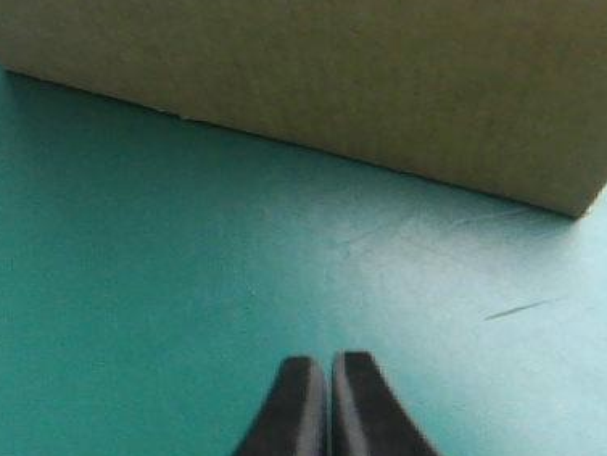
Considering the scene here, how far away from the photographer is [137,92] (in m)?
0.225

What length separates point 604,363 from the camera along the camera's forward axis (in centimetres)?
20.4

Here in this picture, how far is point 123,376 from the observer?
0.725 ft

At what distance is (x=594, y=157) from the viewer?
17.2cm

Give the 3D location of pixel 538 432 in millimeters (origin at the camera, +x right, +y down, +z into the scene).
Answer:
(59, 52, 203)

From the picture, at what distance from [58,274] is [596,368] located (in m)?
0.148

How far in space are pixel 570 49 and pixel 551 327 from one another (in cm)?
9.6

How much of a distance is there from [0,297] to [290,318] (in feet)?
0.276

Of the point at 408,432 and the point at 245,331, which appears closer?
the point at 408,432

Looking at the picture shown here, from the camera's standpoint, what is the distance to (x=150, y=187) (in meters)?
0.231

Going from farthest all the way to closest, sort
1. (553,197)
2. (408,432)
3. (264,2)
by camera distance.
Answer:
1. (553,197)
2. (264,2)
3. (408,432)

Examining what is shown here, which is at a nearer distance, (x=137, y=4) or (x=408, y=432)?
(x=408, y=432)

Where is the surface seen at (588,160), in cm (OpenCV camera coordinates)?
(6.2, -1.5, 17.4)

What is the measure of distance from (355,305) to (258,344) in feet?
0.093

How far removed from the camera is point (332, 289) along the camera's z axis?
21.7 centimetres

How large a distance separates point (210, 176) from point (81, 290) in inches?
1.91

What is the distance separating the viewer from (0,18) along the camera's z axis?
0.201 m

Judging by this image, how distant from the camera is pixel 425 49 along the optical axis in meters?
0.148

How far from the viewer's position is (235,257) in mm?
223

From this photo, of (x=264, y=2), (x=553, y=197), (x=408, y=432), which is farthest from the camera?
(x=553, y=197)

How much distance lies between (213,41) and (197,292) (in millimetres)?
78

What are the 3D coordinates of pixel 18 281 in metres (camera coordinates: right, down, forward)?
(-0.082, 0.015, 0.231)
